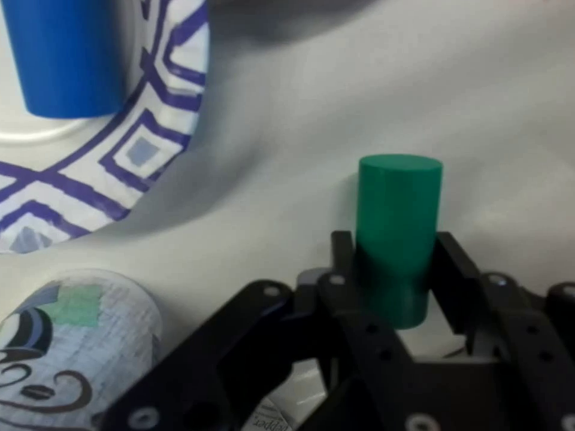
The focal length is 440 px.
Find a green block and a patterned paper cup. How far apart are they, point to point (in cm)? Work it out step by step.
Green block: pixel (399, 197), depth ~ 14.8 cm
Patterned paper cup: pixel (103, 330), depth ~ 16.0 cm
Offset in the image plane ~ 11.5 cm
Depth offset = 16.0 - 14.8 = 1.2 cm
Total distance = sqrt(offset in the image plane**2 + depth offset**2) = sqrt(11.5**2 + 1.2**2) = 11.6 cm
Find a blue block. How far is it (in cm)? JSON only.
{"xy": [67, 59], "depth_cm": 13.2}
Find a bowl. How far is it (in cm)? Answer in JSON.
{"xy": [38, 192], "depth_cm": 15.5}
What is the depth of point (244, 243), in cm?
19.8
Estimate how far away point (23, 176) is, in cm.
15.8
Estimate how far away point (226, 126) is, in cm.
17.2
